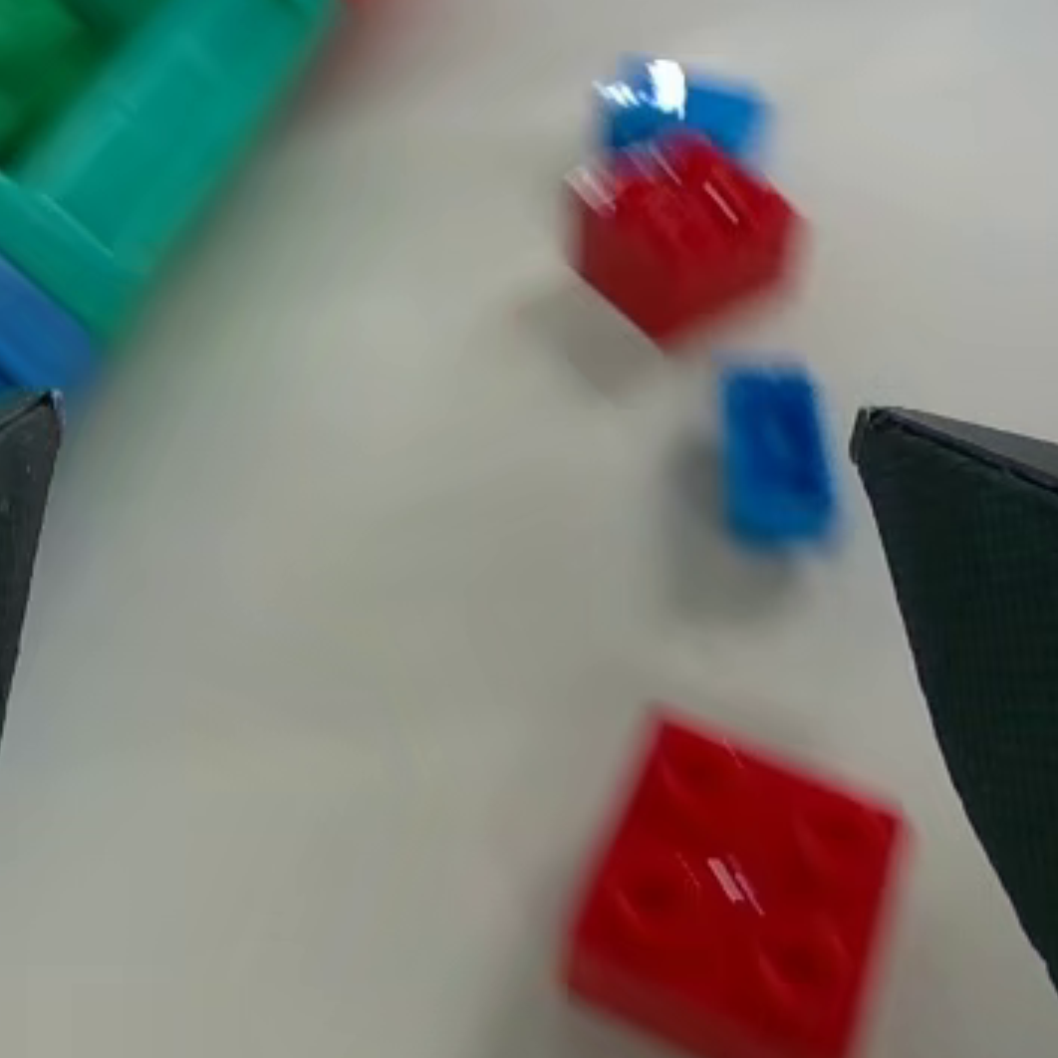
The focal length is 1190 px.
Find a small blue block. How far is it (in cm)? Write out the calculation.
Pixel: (653, 100)
Endpoints: (597, 101), (767, 116)
Span in pixels = √((767 − 597)² + (116 − 101)²) = 171 px
Real span ≈ 3.5 cm
Depth = focal length × real span ÷ span in pixels = 1190 × 3.5 ÷ 171 = 24.4 cm
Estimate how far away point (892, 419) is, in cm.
9.9
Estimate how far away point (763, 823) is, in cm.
13.5
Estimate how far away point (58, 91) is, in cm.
25.3
